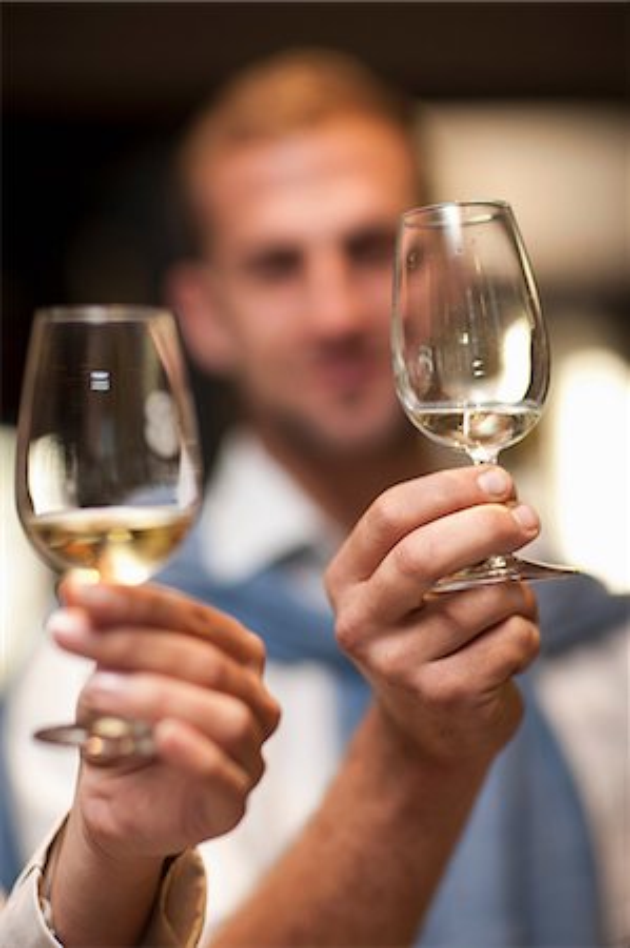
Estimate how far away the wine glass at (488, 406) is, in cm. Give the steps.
Edges: (456, 202), (495, 584)
True size ≈ 15.8 cm
Size in pixels = sqrt((495 - 456)^2 + (584 - 202)^2) = 384 px
Focal length ≈ 2780 px
Depth = focal length * true size / size in pixels = 2780 * 15.8 / 384 = 114.4 cm
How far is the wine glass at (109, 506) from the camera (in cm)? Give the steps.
Edges: (101, 304), (101, 761)
True size ≈ 18.3 cm
Size in pixels = 761 - 304 = 457 px
Depth = focal length * true size / size in pixels = 2780 * 18.3 / 457 = 111.3 cm
